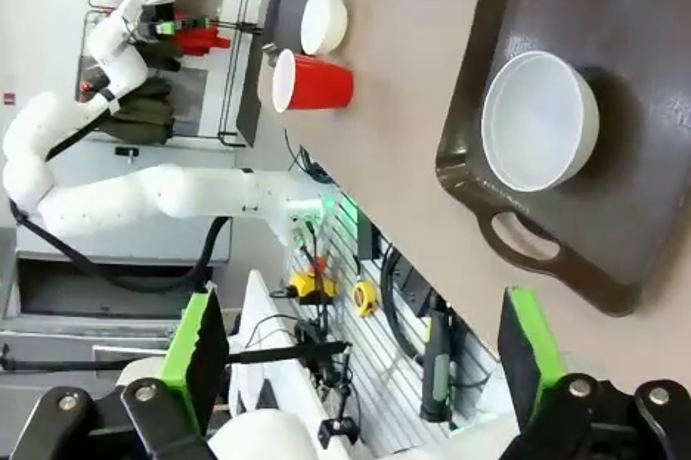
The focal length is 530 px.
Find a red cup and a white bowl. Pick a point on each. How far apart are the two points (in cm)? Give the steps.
Red cup: at (306, 83), depth: about 78.4 cm
White bowl: at (539, 114), depth: about 45.0 cm
Difference in the image plane: about 24.1 cm
Depth difference = 78.4 - 45.0 = 33.4 cm
Total distance = sqrt(difference in the image plane^2 + depth difference^2) = sqrt(24.1^2 + 33.4^2) = 41.2 cm
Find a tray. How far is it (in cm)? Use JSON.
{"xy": [653, 53], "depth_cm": 36.3}
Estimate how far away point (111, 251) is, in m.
4.710
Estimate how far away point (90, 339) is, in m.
3.853
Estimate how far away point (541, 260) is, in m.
0.432
